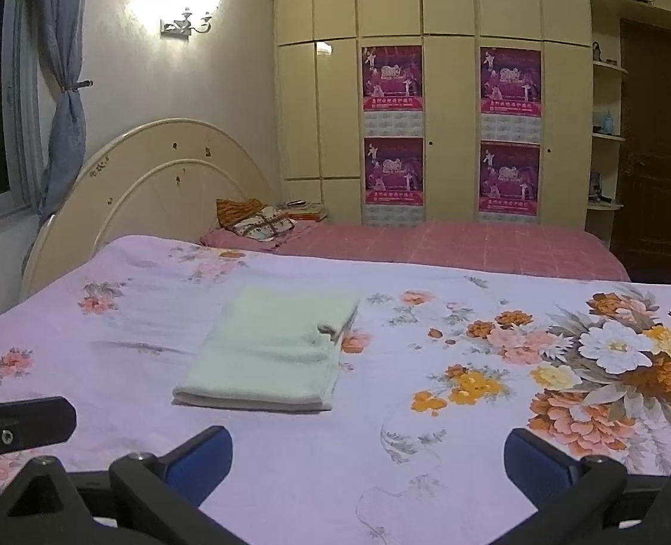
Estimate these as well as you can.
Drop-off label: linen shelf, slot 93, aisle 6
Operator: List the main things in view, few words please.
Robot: Beds, folded cloth, headboard, curtain, wardrobe, posters, wall lamp, shelves, gripper
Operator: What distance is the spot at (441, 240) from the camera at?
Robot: 1.95 meters
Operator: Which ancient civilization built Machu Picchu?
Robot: The Inca
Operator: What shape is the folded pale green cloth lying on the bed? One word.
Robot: Rectangular
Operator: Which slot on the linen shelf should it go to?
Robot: Slot 93
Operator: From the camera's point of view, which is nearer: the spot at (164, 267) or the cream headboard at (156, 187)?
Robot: The spot at (164, 267)
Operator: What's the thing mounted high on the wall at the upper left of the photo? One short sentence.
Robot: It's a lit wall lamp.
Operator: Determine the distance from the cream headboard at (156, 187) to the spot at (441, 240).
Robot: 1.27 meters
